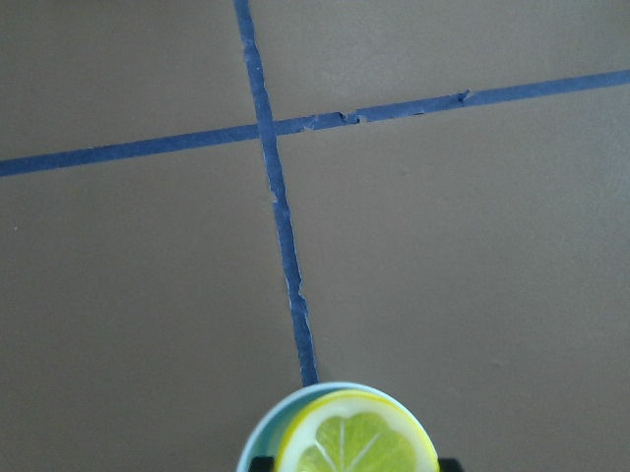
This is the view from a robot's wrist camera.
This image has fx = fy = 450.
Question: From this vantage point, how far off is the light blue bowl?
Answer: 22.7 centimeters

